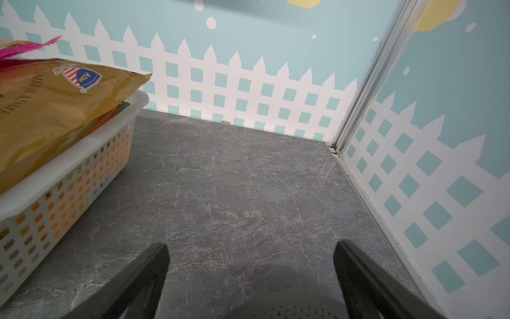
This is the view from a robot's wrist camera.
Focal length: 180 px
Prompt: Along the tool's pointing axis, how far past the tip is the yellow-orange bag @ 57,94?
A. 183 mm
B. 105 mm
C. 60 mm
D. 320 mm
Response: B.

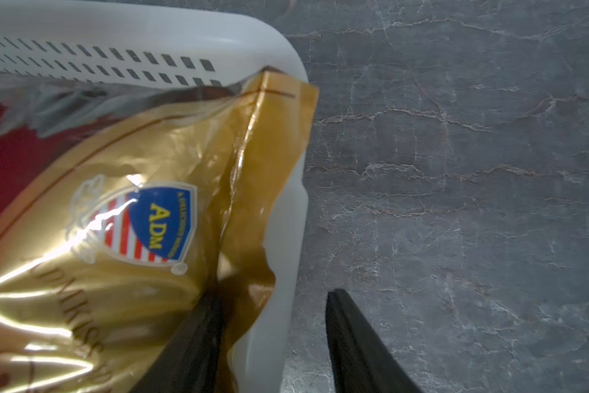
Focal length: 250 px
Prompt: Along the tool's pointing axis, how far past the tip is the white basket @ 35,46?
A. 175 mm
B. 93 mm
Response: B.

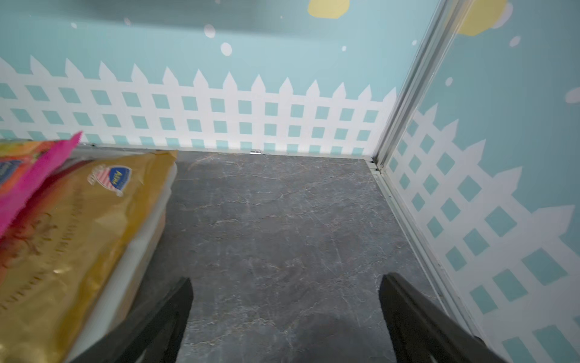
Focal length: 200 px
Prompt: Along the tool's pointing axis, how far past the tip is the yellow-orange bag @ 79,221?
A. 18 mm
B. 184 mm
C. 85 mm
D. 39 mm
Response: C.

